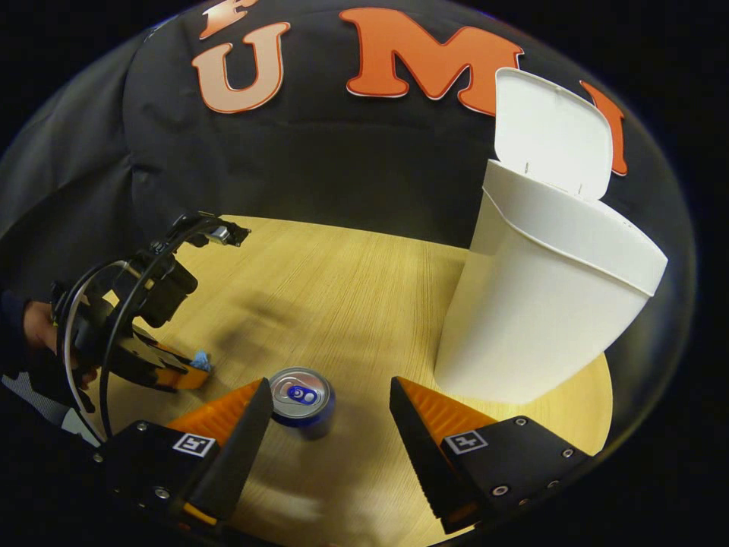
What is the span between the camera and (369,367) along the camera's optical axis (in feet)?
0.938

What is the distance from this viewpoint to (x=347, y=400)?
24.4 centimetres

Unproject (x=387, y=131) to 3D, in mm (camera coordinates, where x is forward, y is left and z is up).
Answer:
(401, -58, 315)

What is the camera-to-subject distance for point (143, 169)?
1.450 feet

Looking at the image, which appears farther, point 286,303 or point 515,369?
point 286,303

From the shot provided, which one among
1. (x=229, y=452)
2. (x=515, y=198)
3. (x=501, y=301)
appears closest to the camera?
(x=229, y=452)

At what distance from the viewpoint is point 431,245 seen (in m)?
0.570

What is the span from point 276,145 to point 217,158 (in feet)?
0.642

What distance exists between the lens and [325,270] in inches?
17.99

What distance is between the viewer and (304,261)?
18.80 inches

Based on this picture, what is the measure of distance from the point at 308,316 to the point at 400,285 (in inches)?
6.90

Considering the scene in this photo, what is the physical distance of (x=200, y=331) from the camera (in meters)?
0.298

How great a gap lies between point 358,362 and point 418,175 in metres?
0.417

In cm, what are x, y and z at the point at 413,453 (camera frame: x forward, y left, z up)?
(8.4, -2.8, -9.5)

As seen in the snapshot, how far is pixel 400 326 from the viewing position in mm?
350

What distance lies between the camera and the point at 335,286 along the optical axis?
0.418m

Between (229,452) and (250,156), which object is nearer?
(229,452)

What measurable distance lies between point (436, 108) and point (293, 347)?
520 mm

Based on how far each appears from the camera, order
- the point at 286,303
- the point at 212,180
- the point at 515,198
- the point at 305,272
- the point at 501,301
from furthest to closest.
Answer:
1. the point at 212,180
2. the point at 305,272
3. the point at 286,303
4. the point at 501,301
5. the point at 515,198

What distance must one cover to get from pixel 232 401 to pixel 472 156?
0.534m

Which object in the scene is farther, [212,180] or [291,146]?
[212,180]

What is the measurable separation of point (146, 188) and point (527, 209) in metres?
0.895

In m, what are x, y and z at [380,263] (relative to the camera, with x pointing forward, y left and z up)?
(0.490, -0.033, 0.023)
